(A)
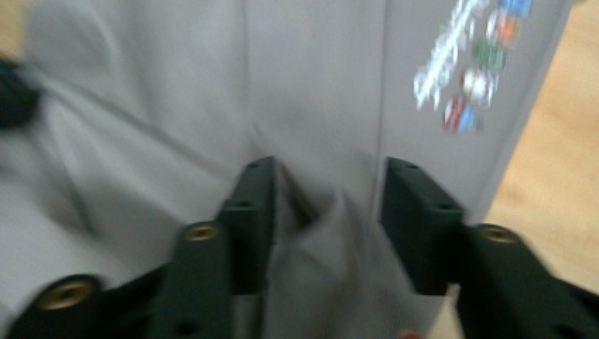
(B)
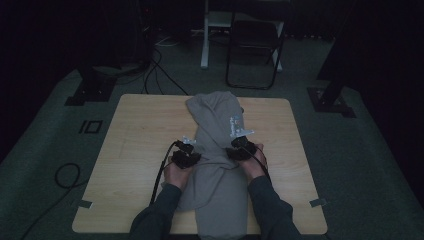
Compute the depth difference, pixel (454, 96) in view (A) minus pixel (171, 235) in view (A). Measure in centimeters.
5.0
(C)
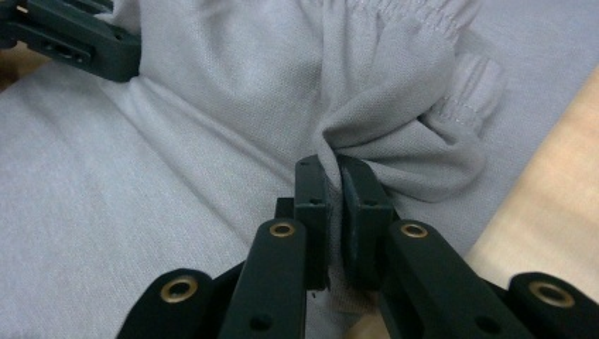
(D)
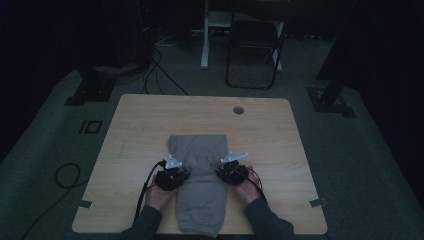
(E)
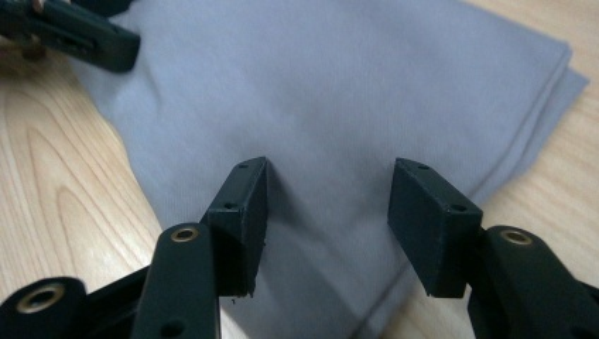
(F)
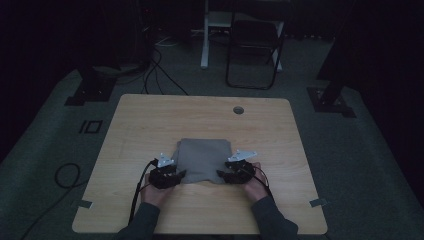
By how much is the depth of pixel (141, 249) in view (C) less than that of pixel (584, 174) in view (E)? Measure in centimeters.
2.7
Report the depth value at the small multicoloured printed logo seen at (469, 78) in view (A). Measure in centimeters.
16.1
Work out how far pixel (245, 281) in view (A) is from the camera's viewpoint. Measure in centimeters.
7.4
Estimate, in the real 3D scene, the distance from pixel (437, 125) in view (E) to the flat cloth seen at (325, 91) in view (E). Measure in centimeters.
5.5
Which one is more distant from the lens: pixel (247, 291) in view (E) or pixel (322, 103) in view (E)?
pixel (322, 103) in view (E)
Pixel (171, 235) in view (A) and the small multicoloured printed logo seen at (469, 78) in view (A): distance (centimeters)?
16.1
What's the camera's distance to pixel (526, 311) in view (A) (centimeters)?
4.7
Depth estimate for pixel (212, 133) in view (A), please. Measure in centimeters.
12.9
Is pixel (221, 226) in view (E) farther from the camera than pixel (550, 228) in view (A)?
no
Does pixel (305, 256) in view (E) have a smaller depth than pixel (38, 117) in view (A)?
yes
